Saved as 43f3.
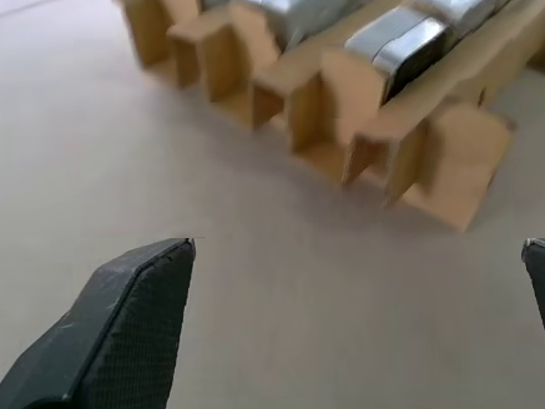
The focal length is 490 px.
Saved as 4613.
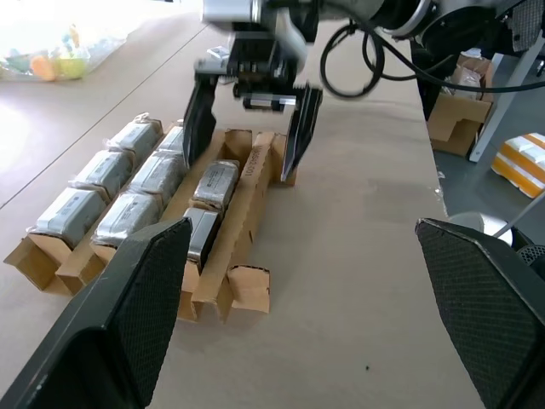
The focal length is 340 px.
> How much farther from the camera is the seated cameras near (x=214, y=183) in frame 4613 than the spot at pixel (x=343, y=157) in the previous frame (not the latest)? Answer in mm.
60 millimeters.
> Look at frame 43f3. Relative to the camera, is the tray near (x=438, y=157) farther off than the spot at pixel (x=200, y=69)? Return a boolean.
False
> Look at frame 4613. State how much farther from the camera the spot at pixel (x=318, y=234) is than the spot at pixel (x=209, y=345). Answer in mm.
67 millimeters.
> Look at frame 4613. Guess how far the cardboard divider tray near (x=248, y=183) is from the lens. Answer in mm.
259 millimeters.
